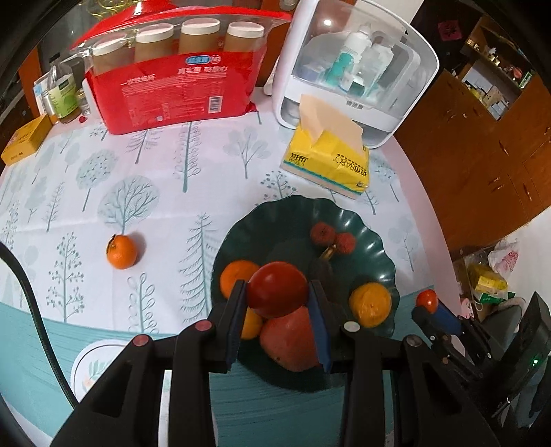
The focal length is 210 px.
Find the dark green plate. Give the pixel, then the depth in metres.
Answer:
[358, 222], 0.282 metres

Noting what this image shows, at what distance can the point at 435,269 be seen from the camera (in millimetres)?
322

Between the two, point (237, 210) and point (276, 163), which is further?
point (276, 163)

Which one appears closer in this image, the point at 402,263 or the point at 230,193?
the point at 230,193

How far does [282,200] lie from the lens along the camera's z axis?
0.265 m

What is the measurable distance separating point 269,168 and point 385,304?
249 mm

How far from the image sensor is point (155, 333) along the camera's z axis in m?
0.189

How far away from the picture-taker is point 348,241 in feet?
0.839

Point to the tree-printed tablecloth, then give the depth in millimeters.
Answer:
(154, 164), 273 millimeters

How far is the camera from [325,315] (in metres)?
0.078

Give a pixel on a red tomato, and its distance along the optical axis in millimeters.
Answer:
[277,290], 106 millimeters

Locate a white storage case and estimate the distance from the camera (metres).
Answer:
(350,65), 0.282 metres

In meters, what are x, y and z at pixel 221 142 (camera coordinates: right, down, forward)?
(-0.087, -0.150, 0.319)

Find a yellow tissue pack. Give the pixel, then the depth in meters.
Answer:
(327, 161), 0.284 meters

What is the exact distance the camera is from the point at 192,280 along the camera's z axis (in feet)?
0.736

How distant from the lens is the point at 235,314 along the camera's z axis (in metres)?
0.081

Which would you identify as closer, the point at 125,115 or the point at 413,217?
the point at 125,115

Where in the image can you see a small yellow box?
(23, 139)

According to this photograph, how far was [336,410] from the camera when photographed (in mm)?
191

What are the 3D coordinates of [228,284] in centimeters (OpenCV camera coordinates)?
(-4.4, 4.9, 19.6)

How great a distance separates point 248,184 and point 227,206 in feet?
0.159

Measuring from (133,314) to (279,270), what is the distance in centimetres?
19.6

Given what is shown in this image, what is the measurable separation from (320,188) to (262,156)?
106 millimetres
